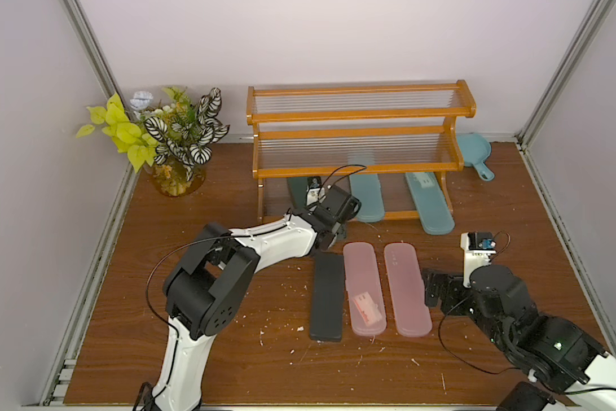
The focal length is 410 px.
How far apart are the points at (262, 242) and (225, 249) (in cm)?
5.3
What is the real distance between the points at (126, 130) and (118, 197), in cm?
34.5
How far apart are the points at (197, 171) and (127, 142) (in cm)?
23.9
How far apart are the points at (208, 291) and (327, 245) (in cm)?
27.8
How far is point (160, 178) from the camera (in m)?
1.059
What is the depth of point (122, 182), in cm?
120.5
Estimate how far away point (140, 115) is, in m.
0.954
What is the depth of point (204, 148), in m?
0.915
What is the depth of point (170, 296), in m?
0.555
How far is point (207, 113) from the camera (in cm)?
98.5
